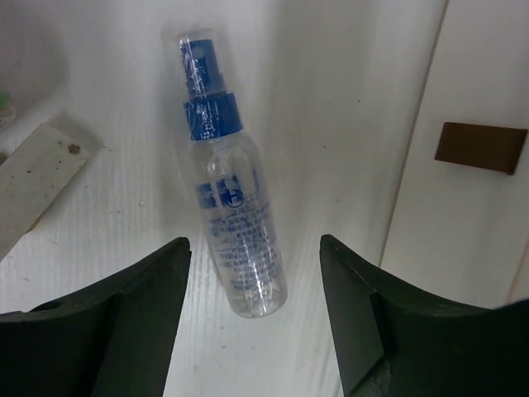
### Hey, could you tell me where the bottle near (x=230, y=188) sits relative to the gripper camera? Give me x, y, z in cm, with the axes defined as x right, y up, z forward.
(-1.6, 0.6, 15.0)

